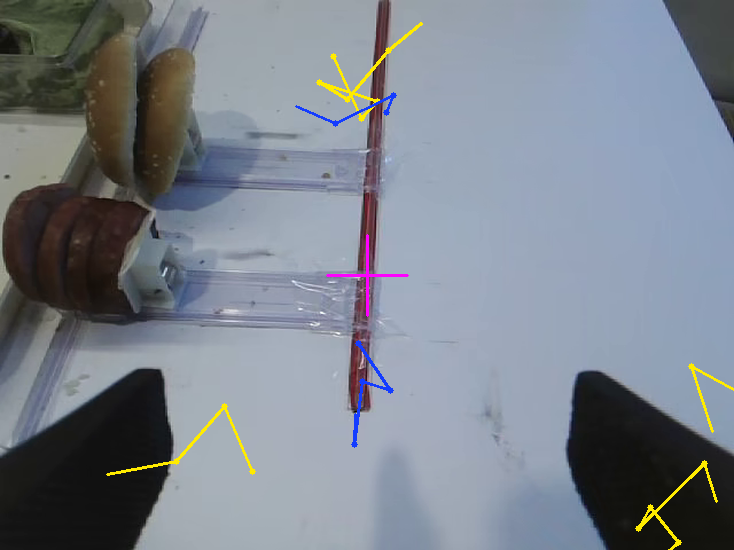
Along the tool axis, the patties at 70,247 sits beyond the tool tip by 17 cm.
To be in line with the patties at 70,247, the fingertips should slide 15 cm left.
